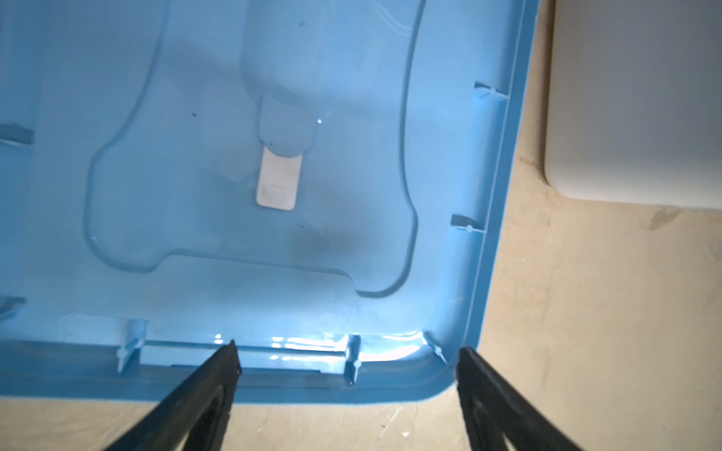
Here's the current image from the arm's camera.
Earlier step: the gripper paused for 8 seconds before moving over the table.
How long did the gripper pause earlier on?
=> 8 seconds
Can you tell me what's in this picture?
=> A dark two-fingered gripper is above a shiny blue plastic lid or tray with a small pale rectangle on it, on a beige surface beside a smooth whitish object.
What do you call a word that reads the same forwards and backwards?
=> It's called a palindrome.
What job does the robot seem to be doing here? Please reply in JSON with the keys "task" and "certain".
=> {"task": "possibly handling a blue plastic lid or tray, or the small pale item on it", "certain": false}
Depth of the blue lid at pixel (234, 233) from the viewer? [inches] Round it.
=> 5
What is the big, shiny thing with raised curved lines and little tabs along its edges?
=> A blue plastic lid or tray
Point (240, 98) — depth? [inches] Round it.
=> 5
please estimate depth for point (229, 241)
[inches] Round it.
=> 5
